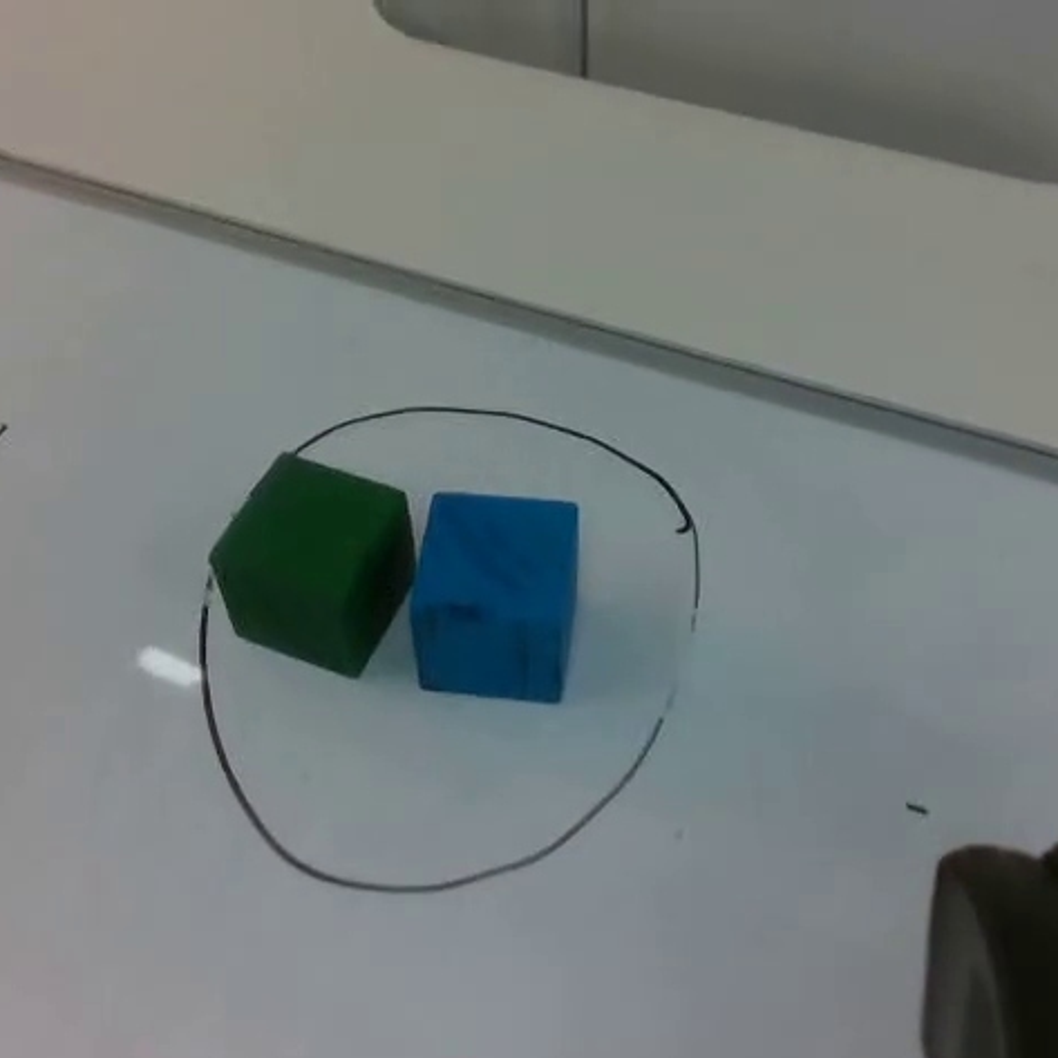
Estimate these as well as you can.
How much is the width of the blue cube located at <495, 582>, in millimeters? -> Roughly 51 mm.
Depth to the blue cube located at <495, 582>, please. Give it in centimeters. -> It's roughly 43.0 cm from the lens.
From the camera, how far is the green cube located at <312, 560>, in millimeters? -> It's roughly 440 mm from the lens.
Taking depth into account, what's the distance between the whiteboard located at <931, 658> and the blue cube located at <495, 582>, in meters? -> It's about 0.158 m.
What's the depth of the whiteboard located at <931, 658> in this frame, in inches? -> Close to 18.6 in.
